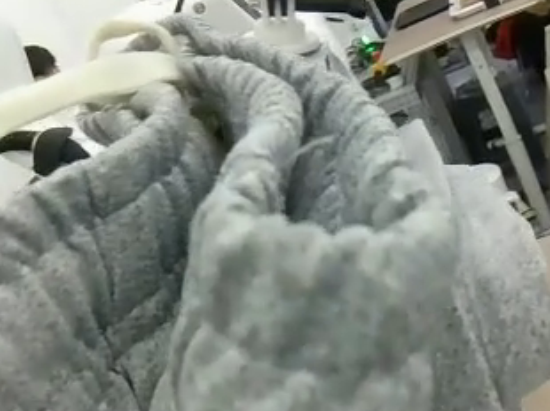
Given the surface at (421, 62) and the surface at (510, 32), return the one closer to the camera. Reply in plain English.
It looks like the surface at (421, 62) is nearer.
The surface at (518, 20) — depth in metres? A rough figure will do. Reply in plain English.
It's roughly 3.2 m from the lens.
Give me the depth of the surface at (86, 11). Report lengths in metres. A rough figure will do. Reply in plain English.
The surface at (86, 11) sits about 4.3 m away.
Measure how far the surface at (86, 11) and the surface at (510, 32) are from each other. Report lengths in metres. A rough figure will do. Reply in plain English.
Close to 2.8 m.
